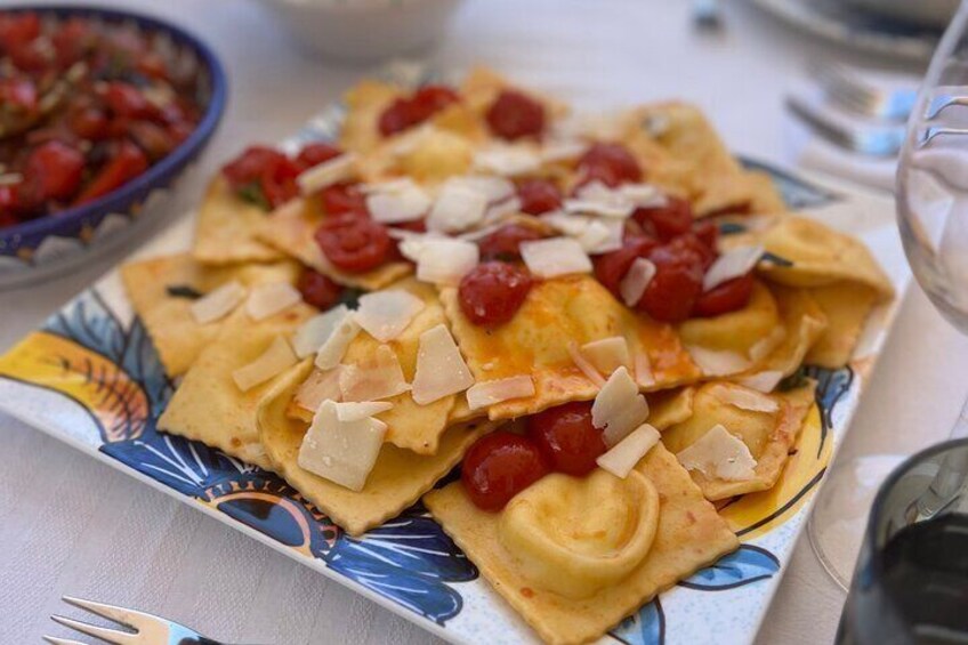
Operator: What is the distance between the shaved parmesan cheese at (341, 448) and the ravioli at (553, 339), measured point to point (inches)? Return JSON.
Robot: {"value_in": 3.2}
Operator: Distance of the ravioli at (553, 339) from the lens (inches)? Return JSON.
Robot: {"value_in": 19.4}
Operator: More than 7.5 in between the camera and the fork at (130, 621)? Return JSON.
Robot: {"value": true}
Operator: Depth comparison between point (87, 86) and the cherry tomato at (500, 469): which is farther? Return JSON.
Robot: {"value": "point (87, 86)"}
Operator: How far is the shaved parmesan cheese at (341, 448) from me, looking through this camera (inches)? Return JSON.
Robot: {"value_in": 18.4}
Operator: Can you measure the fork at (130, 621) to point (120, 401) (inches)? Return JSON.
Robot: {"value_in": 3.8}
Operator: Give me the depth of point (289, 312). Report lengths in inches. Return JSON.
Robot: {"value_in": 21.0}
